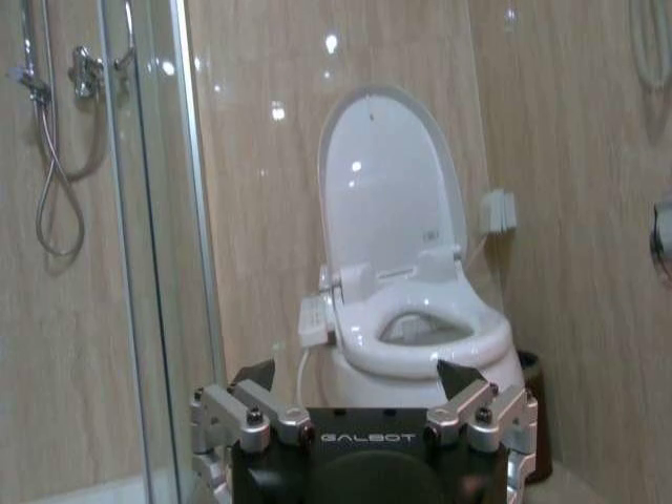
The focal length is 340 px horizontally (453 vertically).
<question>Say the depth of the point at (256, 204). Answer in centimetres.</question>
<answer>123.2</answer>
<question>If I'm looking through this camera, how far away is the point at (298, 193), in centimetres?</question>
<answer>124.9</answer>
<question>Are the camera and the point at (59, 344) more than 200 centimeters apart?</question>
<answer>no</answer>
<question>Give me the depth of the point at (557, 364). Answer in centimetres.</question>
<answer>103.7</answer>
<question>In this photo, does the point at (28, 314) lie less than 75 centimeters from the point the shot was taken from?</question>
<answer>no</answer>
